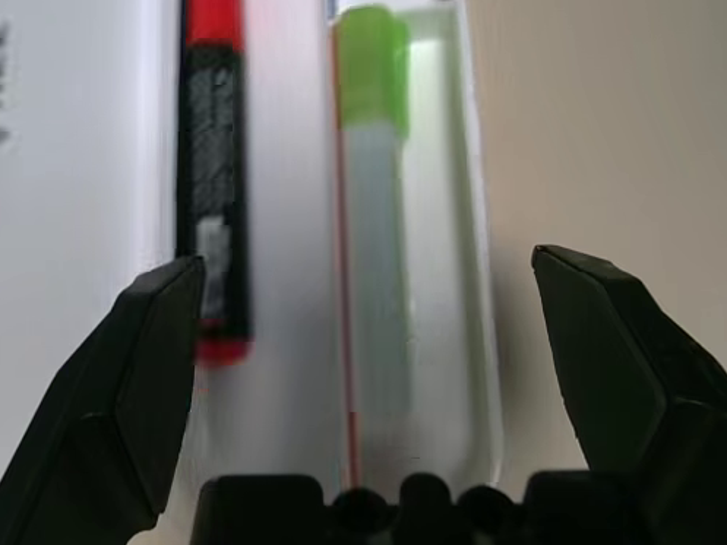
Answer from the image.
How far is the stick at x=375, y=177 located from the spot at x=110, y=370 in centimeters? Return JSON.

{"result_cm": 8.7}

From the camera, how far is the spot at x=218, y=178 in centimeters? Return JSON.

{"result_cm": 15.8}

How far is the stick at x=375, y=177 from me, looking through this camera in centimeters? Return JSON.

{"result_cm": 14.9}

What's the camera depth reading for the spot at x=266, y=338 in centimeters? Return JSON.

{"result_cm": 16.4}

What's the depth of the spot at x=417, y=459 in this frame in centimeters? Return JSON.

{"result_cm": 15.6}

